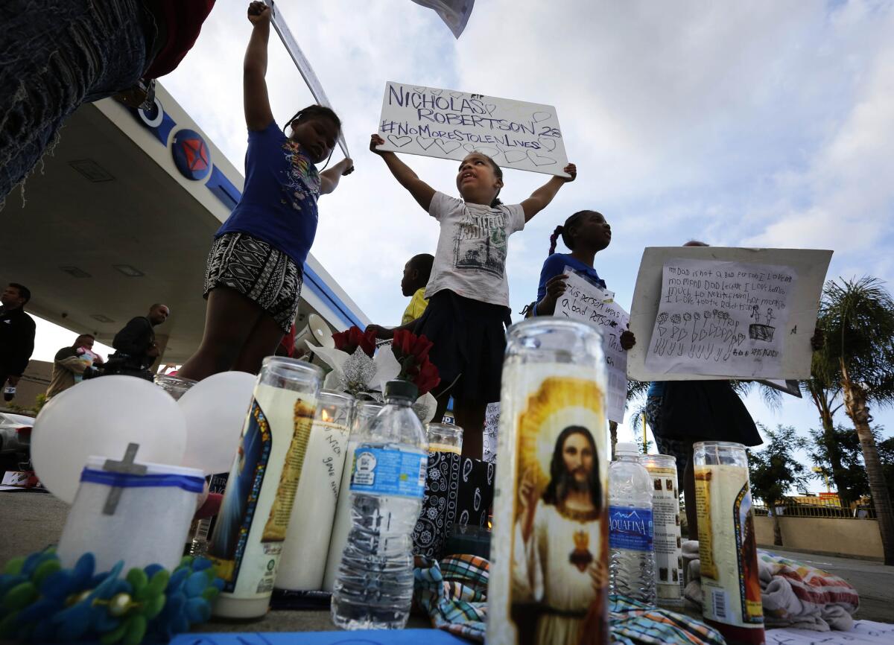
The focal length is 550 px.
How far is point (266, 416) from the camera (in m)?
0.437
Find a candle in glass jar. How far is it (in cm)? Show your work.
Location: (317, 495)
Endpoints: (296, 590), (339, 393)
Span in pixels = √((339 − 296)² + (590 − 393)²) = 202 px
Actual span ≈ 18.0 cm
Distance = focal length × actual span ÷ span in pixels = 550 × 18.0 ÷ 202 = 49.0 cm
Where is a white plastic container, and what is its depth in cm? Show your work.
Location: (132, 515)
Endpoints: (59, 541), (200, 491)
Span in pixels = √((200 − 59)² + (541 − 491)²) = 150 px
Actual span ≈ 9.9 cm
Distance = focal length × actual span ÷ span in pixels = 550 × 9.9 ÷ 150 = 36.3 cm
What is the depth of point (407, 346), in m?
0.666
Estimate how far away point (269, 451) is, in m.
0.431
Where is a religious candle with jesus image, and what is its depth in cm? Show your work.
Location: (264, 485)
Endpoints: (232, 617), (292, 360)
Span in pixels = √((292 − 232)² + (617 − 360)²) = 264 px
Actual span ≈ 20.6 cm
Distance = focal length × actual span ÷ span in pixels = 550 × 20.6 ÷ 264 = 42.9 cm
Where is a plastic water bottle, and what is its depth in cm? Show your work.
Location: (384, 516)
Endpoints: (367, 627), (403, 380)
Span in pixels = √((403 − 367)² + (627 − 380)²) = 250 px
Actual span ≈ 21.6 cm
Distance = focal length × actual span ÷ span in pixels = 550 × 21.6 ÷ 250 = 47.5 cm
